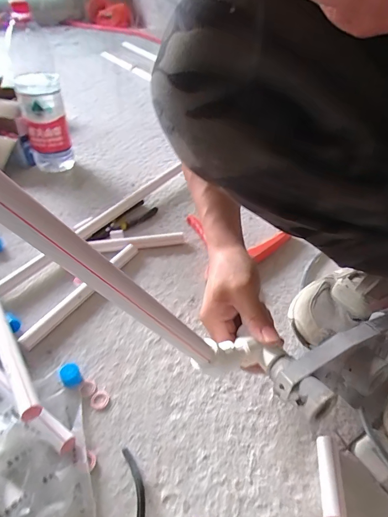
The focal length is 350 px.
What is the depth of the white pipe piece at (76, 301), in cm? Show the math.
Edge pixels: (21, 347), (134, 246)
True size ≈ 22.6 cm
Size in pixels = √((134 - 21)² + (347 - 246)²) = 152 px
Distance from the camera = focal length × true size / size in pixels = 350 × 22.6 / 152 = 52.0 cm
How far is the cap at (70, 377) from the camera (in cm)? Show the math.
Edge pixels: (65, 363), (75, 388)
True size ≈ 3.2 cm
Size in pixels = √((75 - 65)² + (388 - 363)²) = 27 px
Distance from the camera = focal length × true size / size in pixels = 350 × 3.2 / 27 = 41.5 cm
